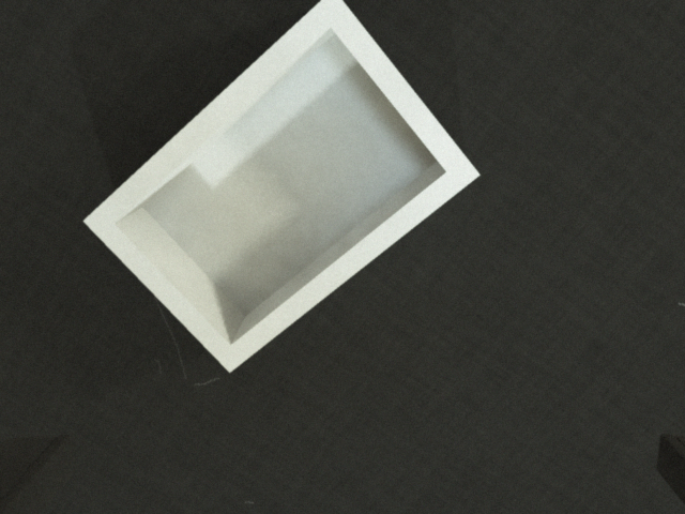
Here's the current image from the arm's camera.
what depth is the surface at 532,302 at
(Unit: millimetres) ~218 mm
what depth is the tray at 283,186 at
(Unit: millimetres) ~206 mm
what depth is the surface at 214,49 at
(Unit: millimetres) ~198 mm
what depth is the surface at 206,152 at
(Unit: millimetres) ~204 mm
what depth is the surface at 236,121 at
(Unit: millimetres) ~198 mm
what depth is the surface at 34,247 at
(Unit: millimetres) ~219 mm
